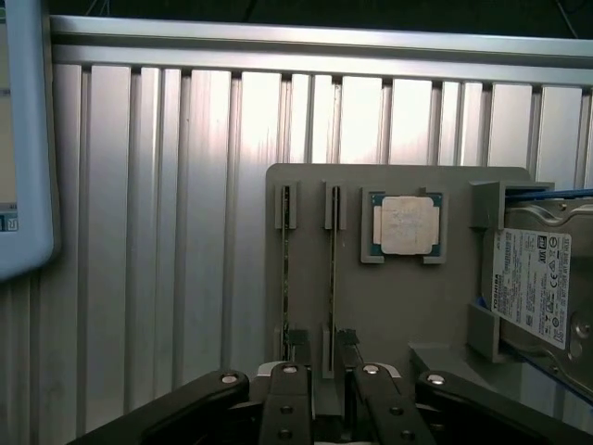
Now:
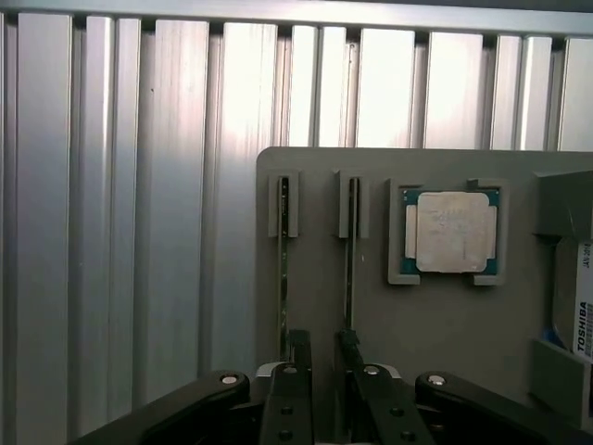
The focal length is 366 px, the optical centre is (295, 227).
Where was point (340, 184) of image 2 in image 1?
[326, 191]
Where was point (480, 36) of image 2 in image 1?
[429, 82]
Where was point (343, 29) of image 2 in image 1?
[329, 76]
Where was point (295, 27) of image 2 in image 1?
[294, 75]
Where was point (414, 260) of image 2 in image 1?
[380, 245]
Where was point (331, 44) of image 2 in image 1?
[320, 87]
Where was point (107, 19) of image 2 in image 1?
[156, 70]
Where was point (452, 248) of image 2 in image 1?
[407, 236]
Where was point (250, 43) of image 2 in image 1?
[261, 86]
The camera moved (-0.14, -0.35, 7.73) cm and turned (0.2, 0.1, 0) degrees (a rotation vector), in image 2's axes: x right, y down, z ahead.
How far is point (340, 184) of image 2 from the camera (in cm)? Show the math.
Match in image 1: (326, 191)
Lens distortion: small
With the camera's turn undone = (326, 191) rotated by (-0.2, -0.1, 0) degrees = (325, 192)
Disparity in x = 325 - 340 = -15 px
Pixels from centre = 325 - 295 = 30 px
Depth = (focal length * move right - pixels from centre * move ahead) / disparity = (366 * (-0.14) - 30 * 7.73) / (-15) = (-51.24 - 231.9) / (-15) = -283.14 / (-15) = 18.9 cm
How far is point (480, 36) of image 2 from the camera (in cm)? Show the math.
Match in image 1: (429, 82)
Lens distortion: small
With the camera's turn undone = (429, 82) rotated by (-0.2, -0.1, 0) degrees = (428, 84)
Disparity in x = 428 - 480 = -52 px
Pixels from centre = 428 - 295 = 133 px
Depth = (focal length * move right - pixels from centre * move ahead) / disparity = (366 * (-0.14) - 133 * 7.73) / (-52) = (-51.24 - 1028.09) / (-52) = -1079.33 / (-52) = 20.8 cm
